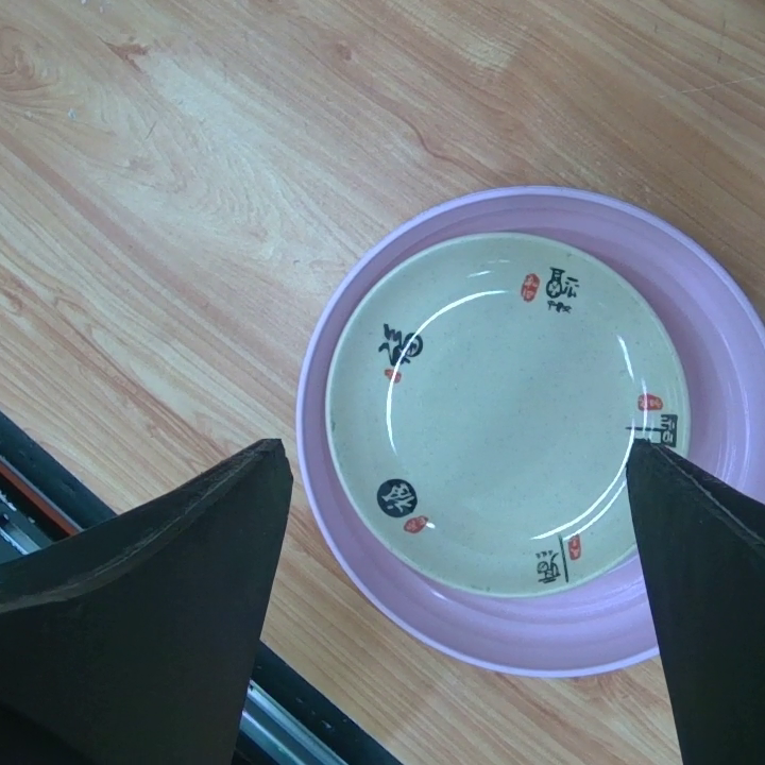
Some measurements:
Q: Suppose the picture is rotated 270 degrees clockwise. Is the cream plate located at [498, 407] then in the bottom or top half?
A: top
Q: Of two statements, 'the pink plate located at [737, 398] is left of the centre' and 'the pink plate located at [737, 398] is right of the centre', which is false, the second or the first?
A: the first
